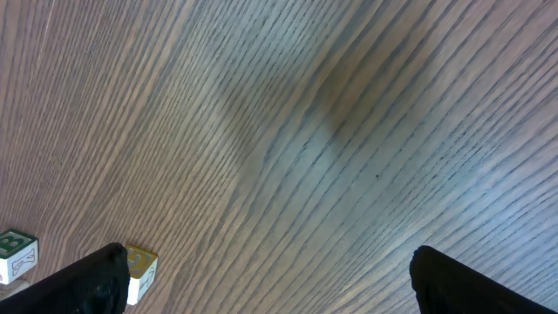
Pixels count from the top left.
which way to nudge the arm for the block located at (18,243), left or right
Left
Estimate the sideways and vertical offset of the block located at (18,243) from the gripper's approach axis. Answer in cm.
Left by 23.8 cm and down by 10.9 cm
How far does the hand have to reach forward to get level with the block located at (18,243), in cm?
Around 12.7 cm
